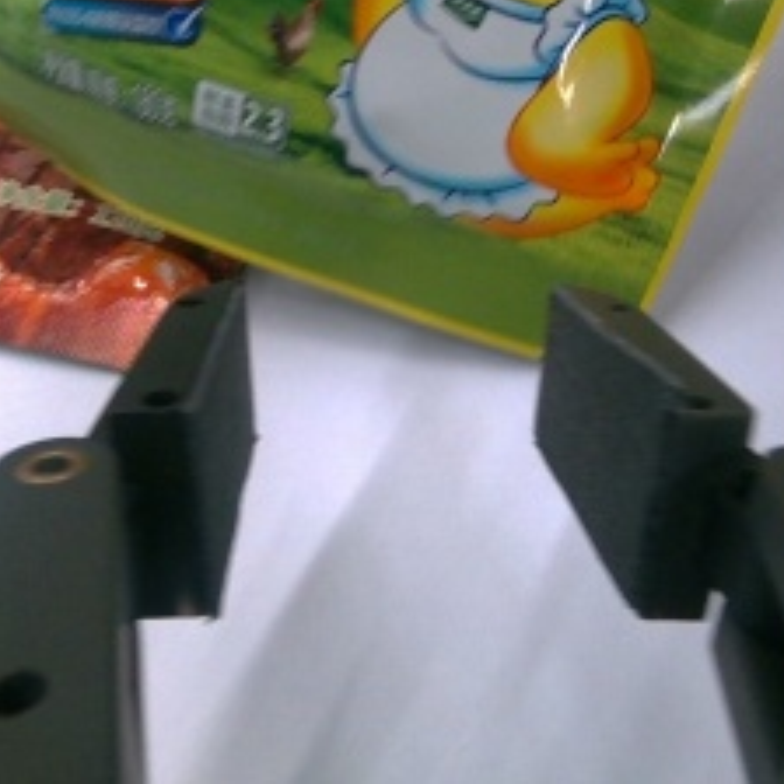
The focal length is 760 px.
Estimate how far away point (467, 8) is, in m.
0.14
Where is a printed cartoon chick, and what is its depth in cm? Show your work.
Pixel: (491, 22)
Opposite edges: (334, 91), (649, 91)
Span in pixels = 649 − 334 = 315 px
Physical span ≈ 5.9 cm
Distance from the camera = focal length × physical span ÷ span in pixels = 760 × 5.9 ÷ 315 = 14.2 cm
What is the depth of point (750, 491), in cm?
7.6
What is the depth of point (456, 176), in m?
0.15
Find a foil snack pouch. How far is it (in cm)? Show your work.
Pixel: (421, 120)
Opposite edges: (43, 148), (719, 148)
Span in pixels = 719 − 43 = 676 px
Physical span ≈ 14.0 cm
Distance from the camera = focal length × physical span ÷ span in pixels = 760 × 14.0 ÷ 676 = 15.7 cm
